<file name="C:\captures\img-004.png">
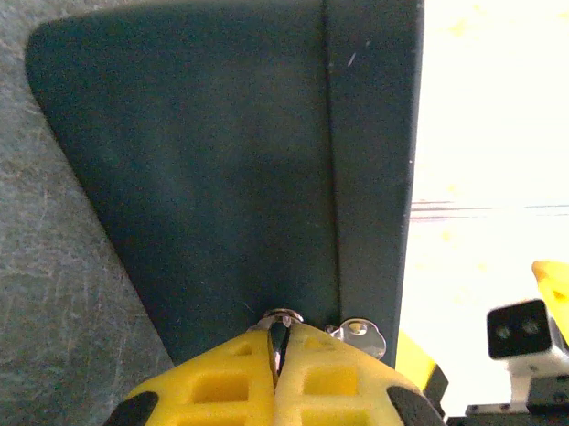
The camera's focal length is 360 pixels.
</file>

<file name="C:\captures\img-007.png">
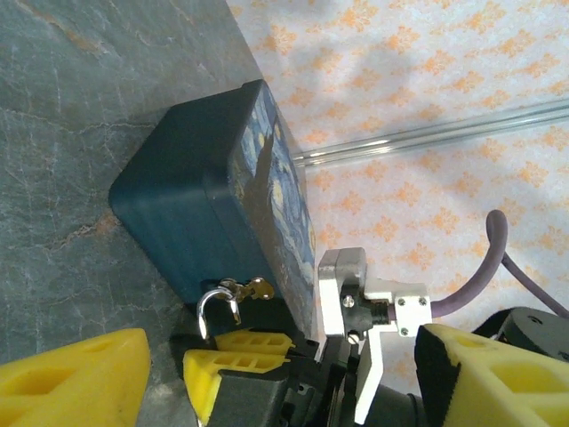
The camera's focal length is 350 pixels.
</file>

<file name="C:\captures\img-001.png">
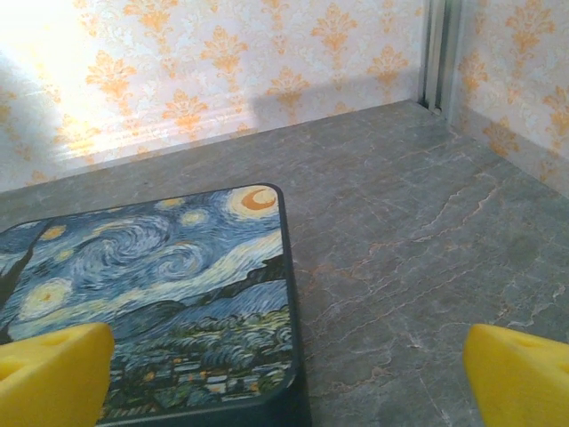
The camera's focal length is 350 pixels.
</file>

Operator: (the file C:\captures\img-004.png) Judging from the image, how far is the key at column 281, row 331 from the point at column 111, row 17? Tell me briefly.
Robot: ~76 mm
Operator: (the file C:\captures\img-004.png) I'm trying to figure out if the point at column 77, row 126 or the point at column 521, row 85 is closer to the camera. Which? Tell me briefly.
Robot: The point at column 77, row 126 is closer to the camera.
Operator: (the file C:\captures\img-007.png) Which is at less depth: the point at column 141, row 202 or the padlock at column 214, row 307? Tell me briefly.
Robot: the point at column 141, row 202
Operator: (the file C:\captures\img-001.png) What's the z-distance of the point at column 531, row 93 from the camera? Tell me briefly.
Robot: Looks like 357 mm.
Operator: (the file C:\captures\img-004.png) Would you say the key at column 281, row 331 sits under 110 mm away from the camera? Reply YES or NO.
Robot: YES
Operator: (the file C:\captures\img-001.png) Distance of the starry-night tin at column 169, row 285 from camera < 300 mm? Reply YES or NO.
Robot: YES
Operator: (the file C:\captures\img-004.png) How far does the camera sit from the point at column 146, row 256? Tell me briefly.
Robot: 94 mm, roughly.
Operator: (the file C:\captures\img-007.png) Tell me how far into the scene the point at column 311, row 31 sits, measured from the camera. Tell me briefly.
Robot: Depth: 538 mm.
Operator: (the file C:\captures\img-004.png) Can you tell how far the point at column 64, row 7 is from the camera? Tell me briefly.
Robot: The camera is 80 mm from the point at column 64, row 7.
